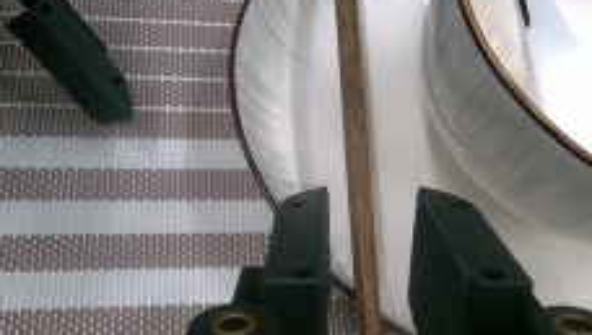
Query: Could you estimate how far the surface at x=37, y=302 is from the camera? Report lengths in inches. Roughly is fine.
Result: It's 6 in away.
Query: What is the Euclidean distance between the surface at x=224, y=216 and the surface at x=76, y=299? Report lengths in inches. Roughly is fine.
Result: I'd say 2 in.
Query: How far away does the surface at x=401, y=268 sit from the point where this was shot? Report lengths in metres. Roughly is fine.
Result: Maybe 0.17 m.
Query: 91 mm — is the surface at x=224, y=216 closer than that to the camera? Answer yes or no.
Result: no
